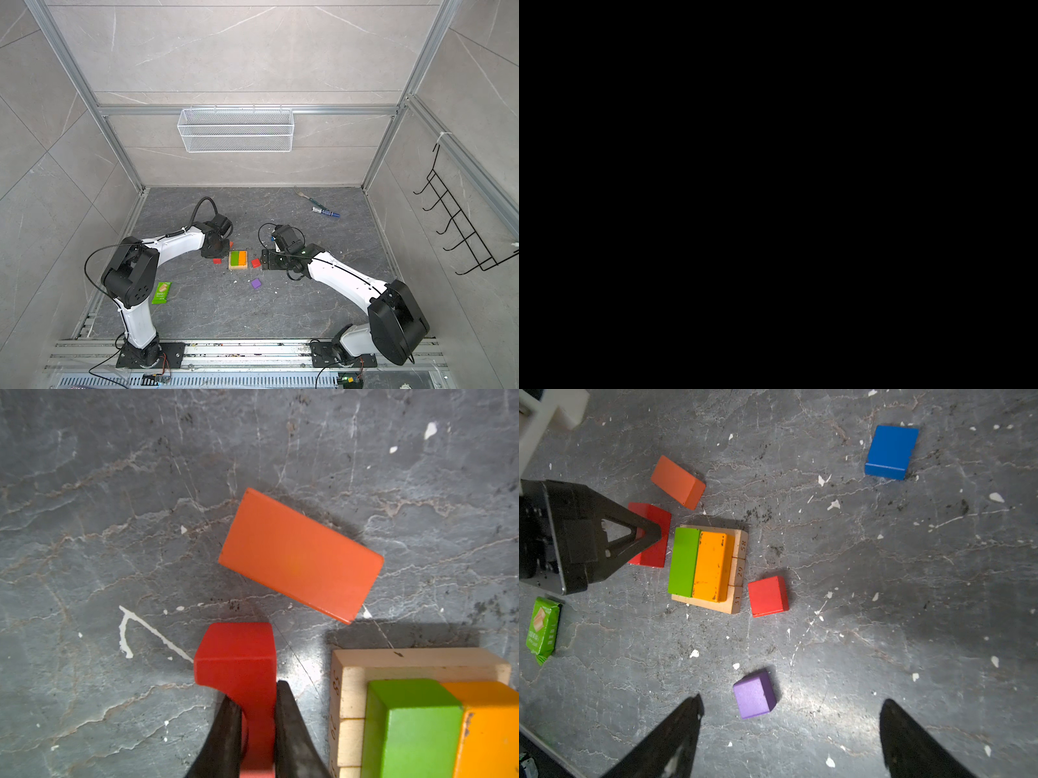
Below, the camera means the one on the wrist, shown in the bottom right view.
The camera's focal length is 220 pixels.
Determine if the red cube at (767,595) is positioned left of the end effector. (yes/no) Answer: yes
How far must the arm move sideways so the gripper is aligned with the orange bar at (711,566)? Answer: left 7 centimeters
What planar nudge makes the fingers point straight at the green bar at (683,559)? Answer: left 10 centimeters, then up 1 centimeter
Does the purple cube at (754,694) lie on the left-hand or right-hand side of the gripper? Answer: left
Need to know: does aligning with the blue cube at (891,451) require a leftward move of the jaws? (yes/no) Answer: no
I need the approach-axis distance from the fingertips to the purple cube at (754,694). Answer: approx. 7 centimeters
